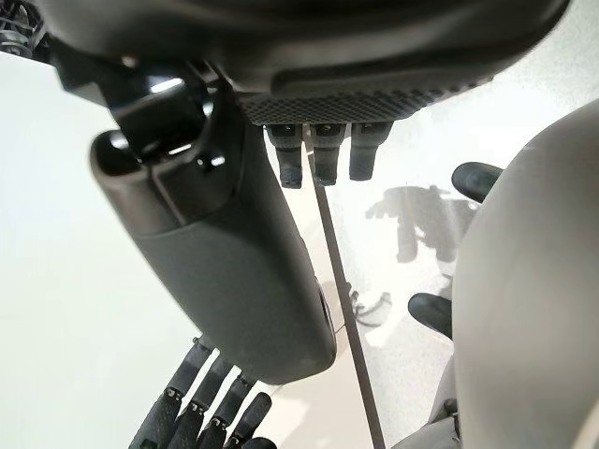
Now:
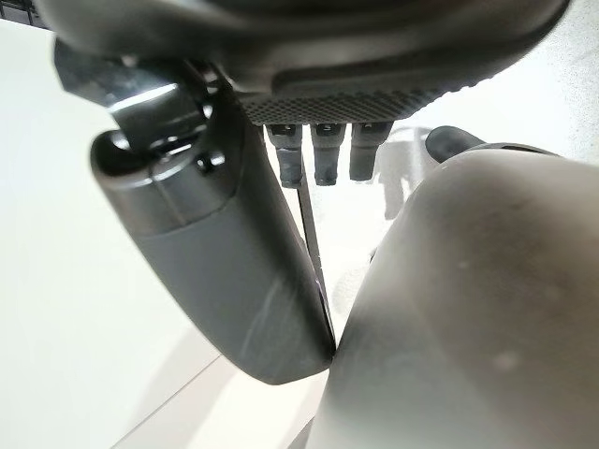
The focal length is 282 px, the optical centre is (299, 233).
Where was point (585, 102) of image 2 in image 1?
hidden
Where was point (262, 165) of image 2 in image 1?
on the gripper
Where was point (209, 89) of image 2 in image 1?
on the gripper
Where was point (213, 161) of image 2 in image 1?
on the gripper
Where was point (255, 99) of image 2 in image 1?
on the gripper
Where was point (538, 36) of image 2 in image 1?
on the gripper
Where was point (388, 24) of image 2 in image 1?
on the gripper
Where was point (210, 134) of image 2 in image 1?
on the gripper
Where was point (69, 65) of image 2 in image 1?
on the gripper
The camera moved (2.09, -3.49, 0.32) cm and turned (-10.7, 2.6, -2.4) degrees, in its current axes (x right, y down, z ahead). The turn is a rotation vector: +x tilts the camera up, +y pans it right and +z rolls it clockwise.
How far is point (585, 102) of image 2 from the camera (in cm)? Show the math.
Match in image 1: hidden, so can't triangulate
Estimated depth ≈ 48.2 cm
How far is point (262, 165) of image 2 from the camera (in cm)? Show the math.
Match in image 1: it moves with the camera, so can't triangulate
Estimated depth ≈ 6.0 cm
